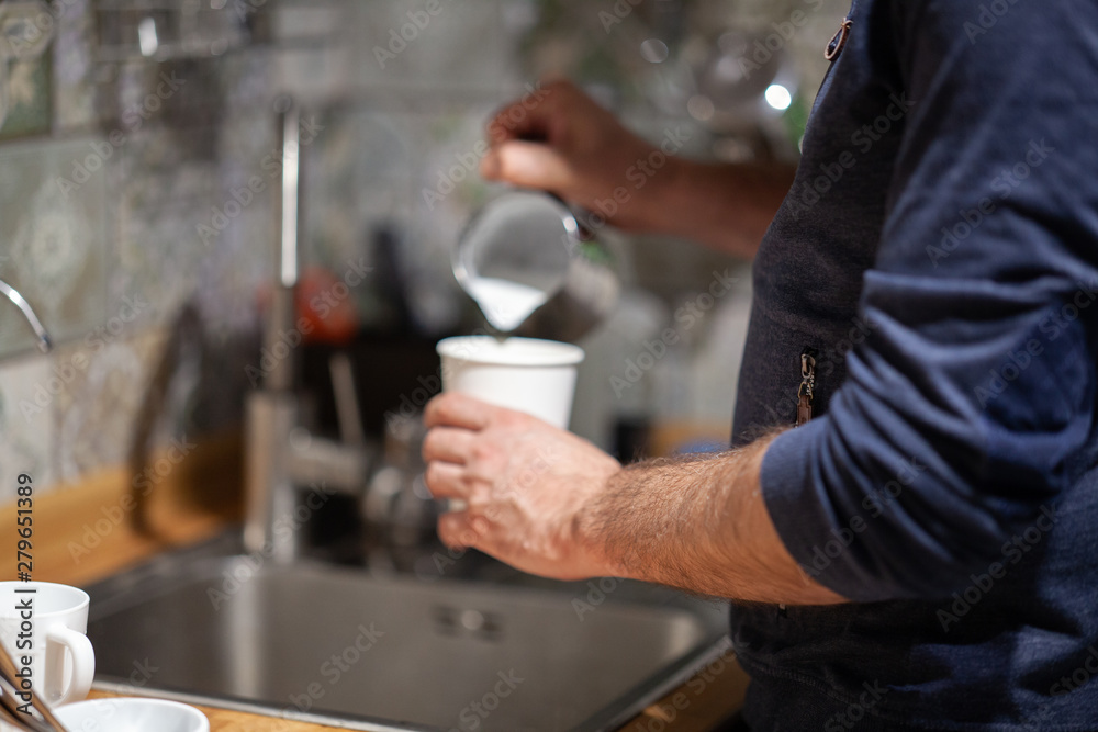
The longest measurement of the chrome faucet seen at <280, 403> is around 0.38m.
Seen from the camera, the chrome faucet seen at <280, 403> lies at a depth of 1.55m.
